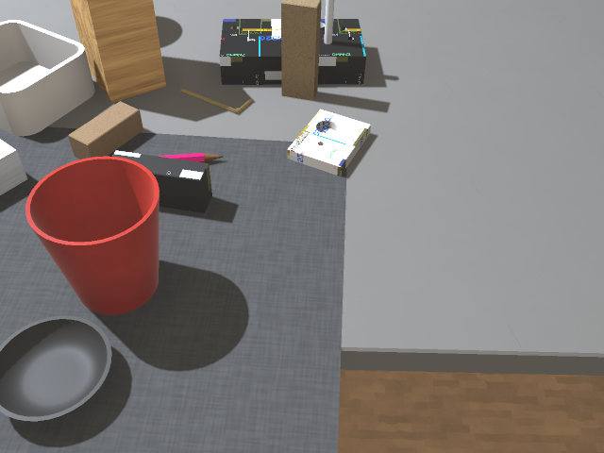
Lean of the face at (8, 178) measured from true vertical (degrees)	0
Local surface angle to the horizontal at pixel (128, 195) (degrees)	81
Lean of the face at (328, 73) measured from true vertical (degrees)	0
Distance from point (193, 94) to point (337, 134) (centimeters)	17.1
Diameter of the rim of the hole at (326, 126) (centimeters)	2.1
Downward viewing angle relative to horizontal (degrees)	46
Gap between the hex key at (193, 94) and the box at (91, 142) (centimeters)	7.3
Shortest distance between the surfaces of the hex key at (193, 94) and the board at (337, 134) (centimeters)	7.6
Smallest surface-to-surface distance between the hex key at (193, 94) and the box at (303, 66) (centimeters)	3.3
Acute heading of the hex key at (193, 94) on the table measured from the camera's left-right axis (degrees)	31
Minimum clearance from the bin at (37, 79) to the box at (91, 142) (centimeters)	5.8
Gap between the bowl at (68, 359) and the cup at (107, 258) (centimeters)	1.6
